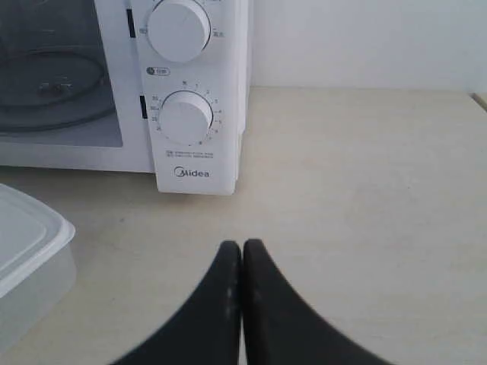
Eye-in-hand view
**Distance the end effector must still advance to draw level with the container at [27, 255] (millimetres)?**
133 mm

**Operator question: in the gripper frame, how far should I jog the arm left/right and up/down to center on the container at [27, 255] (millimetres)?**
left 153 mm, down 83 mm

